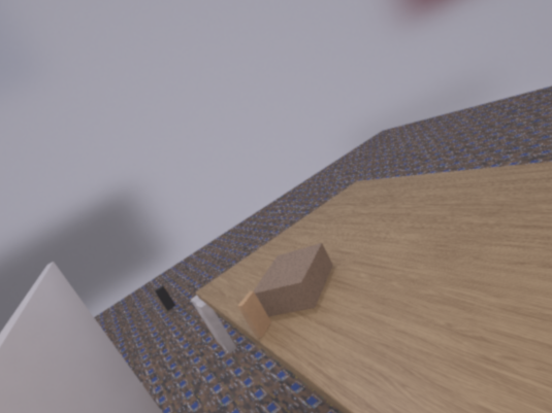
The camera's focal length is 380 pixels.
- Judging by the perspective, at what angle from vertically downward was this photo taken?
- 77 deg
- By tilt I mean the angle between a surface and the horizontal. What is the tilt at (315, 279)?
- 90 deg
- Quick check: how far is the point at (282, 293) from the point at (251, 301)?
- 7.9 centimetres
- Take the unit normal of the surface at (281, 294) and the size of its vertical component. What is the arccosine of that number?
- 90 deg
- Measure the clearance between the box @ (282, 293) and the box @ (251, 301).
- 2.6 centimetres
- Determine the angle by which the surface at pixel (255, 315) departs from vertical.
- 1 deg
